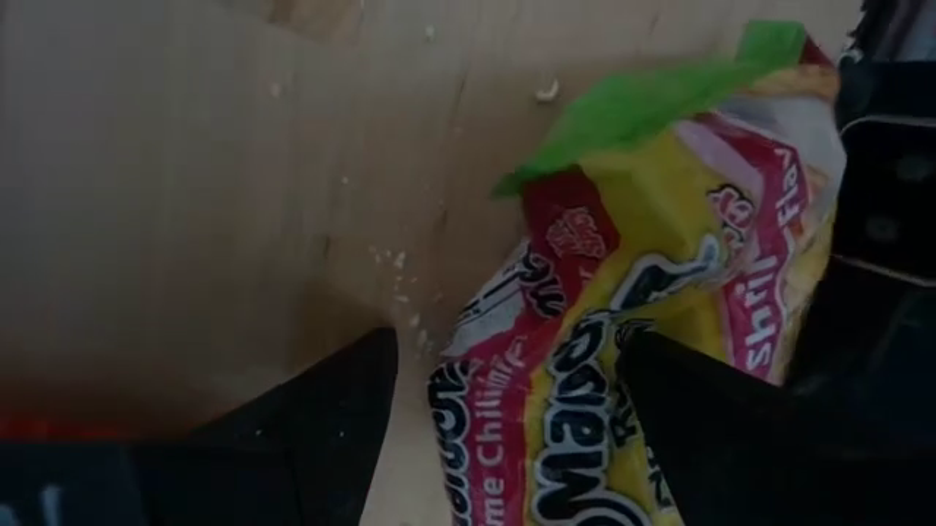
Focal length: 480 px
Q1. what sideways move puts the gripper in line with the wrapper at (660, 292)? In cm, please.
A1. Right by 2.4 cm.

